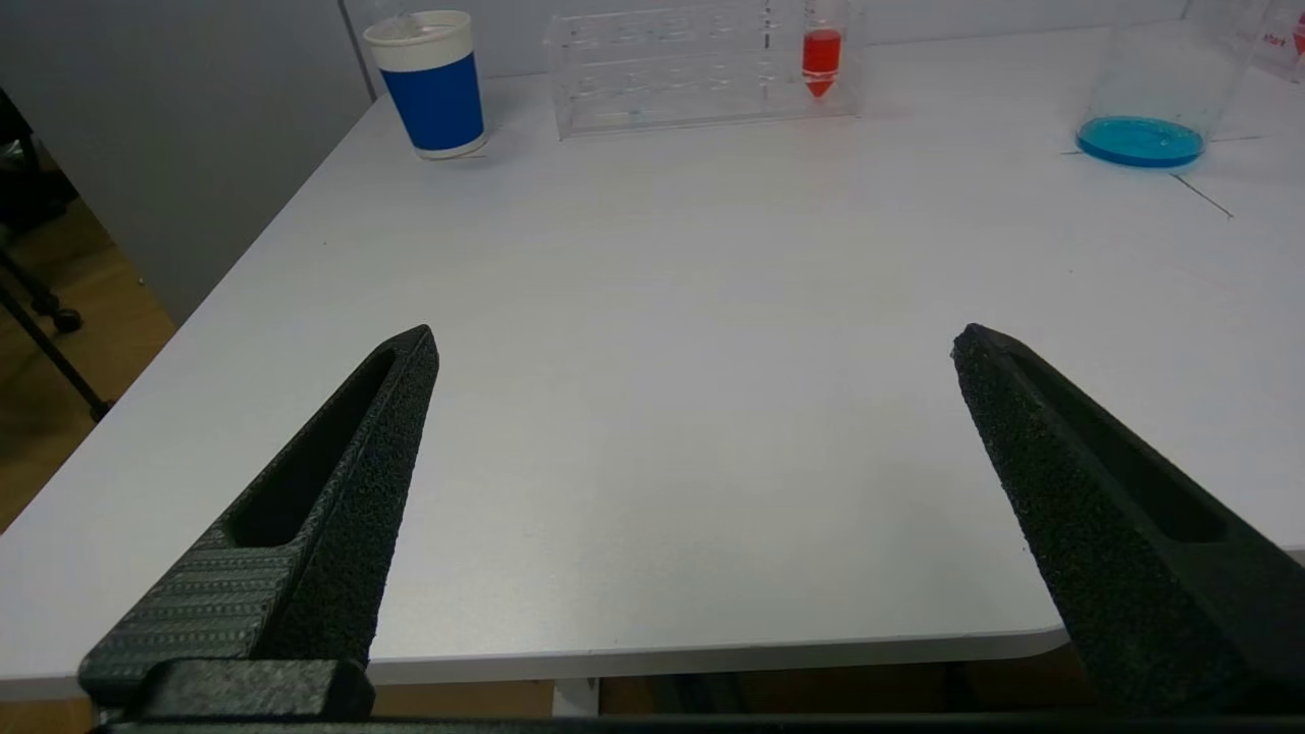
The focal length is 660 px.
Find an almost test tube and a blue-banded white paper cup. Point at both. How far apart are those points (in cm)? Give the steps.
Almost test tube: pixel (818, 59), depth ~ 50.5 cm
Blue-banded white paper cup: pixel (423, 54), depth ~ 47.2 cm
Gap across the image ~ 29.4 cm
Depth gap = 50.5 - 47.2 = 3.3 cm
Distance = sqrt(gap across the image**2 + depth gap**2) = sqrt(29.4**2 + 3.3**2) = 29.6 cm
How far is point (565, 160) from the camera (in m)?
0.515
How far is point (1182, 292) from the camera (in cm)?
32.8
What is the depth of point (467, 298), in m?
0.377
